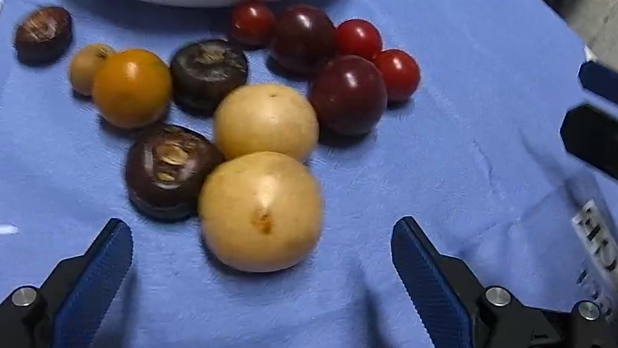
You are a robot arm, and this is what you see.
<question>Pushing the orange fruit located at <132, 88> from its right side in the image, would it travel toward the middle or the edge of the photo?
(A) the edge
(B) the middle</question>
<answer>A</answer>
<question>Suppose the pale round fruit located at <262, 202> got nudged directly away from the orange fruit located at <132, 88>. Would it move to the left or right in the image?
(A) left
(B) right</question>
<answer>B</answer>
